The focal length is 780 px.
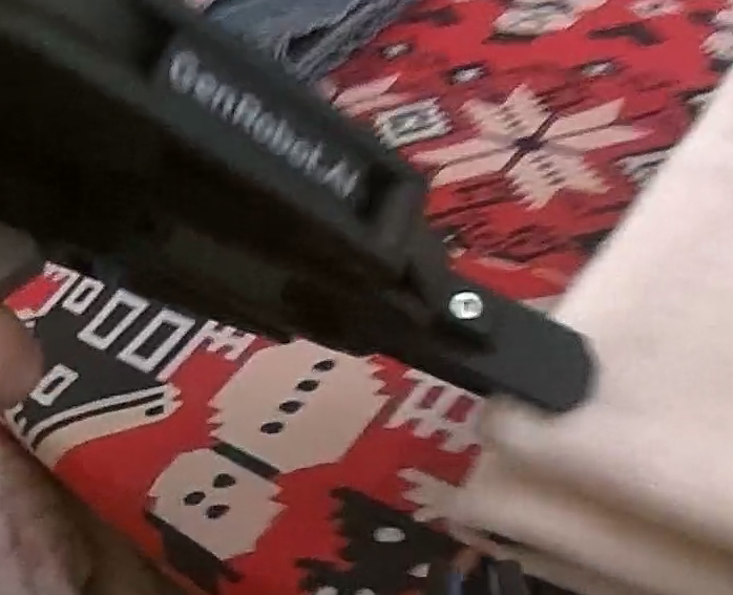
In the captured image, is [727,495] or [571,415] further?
[571,415]

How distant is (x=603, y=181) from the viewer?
30.1cm

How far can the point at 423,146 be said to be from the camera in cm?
35.5

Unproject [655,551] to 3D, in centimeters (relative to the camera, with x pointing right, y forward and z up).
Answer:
(6.4, 15.8, -5.6)

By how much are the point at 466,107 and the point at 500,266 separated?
0.399 feet

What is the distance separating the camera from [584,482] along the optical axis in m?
0.16

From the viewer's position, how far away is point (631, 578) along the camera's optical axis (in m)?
0.16

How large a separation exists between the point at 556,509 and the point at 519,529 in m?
0.01

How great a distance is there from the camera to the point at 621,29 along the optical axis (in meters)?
0.40

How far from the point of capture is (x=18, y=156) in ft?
0.38

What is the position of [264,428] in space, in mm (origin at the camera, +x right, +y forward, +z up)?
(-34, 255, -43)

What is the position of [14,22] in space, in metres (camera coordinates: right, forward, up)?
(-0.047, 0.091, 0.037)

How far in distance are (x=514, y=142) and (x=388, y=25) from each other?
0.18 meters

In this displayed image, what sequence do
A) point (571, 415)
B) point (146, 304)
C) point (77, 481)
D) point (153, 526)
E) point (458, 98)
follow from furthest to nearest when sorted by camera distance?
point (458, 98), point (146, 304), point (77, 481), point (153, 526), point (571, 415)

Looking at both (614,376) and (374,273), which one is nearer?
(374,273)

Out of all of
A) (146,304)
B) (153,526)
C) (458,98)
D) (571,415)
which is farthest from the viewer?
(458,98)

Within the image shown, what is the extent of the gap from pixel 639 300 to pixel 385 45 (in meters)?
0.31

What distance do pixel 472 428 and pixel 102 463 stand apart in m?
0.13

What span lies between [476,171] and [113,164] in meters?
0.23

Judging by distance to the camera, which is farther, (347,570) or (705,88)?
(705,88)

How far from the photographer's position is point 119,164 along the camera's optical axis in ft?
0.37

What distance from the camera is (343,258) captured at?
126 mm

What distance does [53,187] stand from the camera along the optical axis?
0.401ft
